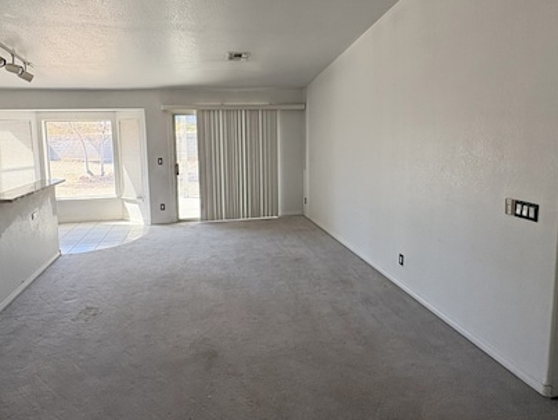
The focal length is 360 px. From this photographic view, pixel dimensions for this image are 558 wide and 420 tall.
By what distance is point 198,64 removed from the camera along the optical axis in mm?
4411

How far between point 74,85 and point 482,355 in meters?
6.19

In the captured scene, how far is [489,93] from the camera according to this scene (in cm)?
212

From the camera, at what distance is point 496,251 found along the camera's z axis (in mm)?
2242

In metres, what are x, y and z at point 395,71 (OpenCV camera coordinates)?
(1.03, -1.26, 3.12)

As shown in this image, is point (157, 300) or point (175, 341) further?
point (157, 300)

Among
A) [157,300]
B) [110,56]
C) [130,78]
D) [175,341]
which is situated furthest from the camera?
[130,78]

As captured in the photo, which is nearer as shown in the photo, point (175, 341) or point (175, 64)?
point (175, 341)

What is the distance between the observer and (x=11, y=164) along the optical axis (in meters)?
6.21

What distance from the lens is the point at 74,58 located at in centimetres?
392

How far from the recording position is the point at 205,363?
236cm

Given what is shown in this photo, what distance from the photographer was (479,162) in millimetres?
2273

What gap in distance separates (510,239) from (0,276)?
3751 mm

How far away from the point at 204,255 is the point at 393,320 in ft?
8.04

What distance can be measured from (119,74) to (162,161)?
1753 millimetres

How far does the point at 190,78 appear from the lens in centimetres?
521

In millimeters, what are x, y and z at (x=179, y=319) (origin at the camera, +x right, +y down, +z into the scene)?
(-794, 833, 2905)

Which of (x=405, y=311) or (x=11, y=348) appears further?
(x=405, y=311)

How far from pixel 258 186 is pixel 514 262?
190 inches

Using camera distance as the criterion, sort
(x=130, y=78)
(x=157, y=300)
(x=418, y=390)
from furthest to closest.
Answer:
(x=130, y=78) → (x=157, y=300) → (x=418, y=390)

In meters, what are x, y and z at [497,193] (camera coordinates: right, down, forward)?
(1.28, -0.12, 2.17)

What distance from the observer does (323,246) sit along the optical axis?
4839mm

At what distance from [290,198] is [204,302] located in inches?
150
